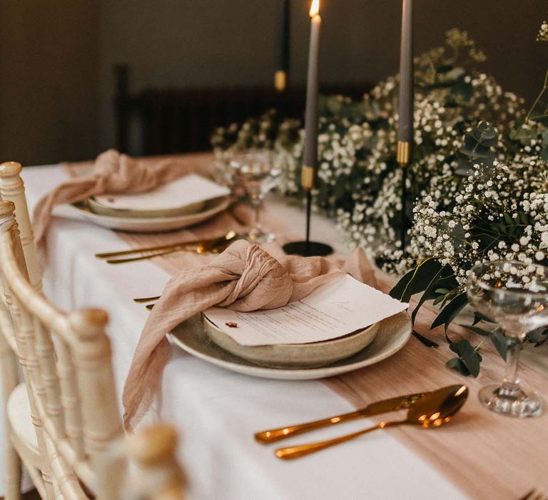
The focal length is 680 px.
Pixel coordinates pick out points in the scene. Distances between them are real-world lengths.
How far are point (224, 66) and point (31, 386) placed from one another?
2507 millimetres

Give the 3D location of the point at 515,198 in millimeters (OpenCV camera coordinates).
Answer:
(409, -88, 1153)

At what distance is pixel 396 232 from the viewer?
144cm

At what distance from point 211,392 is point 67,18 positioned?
8.44 feet

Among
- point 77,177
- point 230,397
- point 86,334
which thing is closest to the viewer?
point 86,334

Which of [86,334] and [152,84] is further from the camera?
[152,84]

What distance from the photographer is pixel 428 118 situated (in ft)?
4.72

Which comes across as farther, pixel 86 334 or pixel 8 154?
pixel 8 154

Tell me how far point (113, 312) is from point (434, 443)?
0.60m

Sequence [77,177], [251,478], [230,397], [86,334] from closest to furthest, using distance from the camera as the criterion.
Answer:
[86,334] → [251,478] → [230,397] → [77,177]

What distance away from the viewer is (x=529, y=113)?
1.25 metres

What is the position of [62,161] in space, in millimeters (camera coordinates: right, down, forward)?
(-987, -411, 3176)

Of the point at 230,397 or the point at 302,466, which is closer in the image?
the point at 302,466

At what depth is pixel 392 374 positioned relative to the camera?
923mm

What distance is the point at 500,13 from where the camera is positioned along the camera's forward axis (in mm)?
2184

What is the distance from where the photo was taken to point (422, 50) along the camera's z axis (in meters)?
2.55

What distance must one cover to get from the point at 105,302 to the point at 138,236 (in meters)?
0.31

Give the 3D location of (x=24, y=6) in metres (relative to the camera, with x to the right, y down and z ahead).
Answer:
(-1.06, -1.04, 2.90)

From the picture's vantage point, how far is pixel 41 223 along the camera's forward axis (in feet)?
4.88

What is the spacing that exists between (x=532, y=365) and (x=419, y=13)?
186 cm

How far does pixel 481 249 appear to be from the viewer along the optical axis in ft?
3.48

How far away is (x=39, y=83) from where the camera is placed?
3.03 m

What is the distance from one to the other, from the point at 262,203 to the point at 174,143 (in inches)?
70.9
